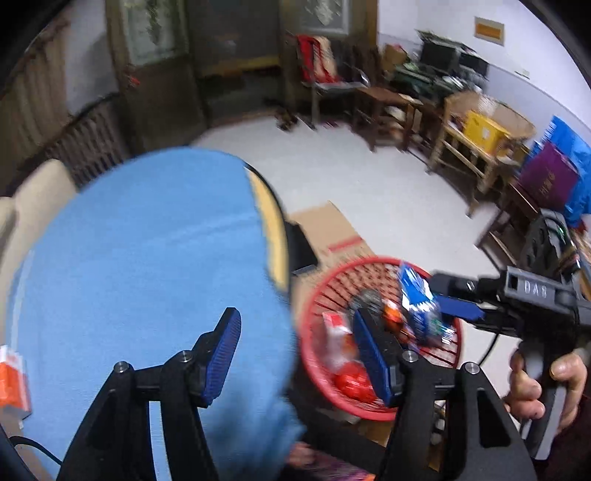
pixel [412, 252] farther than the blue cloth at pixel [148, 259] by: 78.3 cm
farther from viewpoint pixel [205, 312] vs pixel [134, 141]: Pixel [134, 141]
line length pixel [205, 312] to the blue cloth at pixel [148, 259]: 15.3 cm
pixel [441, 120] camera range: 126.8 cm
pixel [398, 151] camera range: 178.0 cm
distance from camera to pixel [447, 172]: 155.8 cm
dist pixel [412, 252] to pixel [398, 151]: 120.3 cm
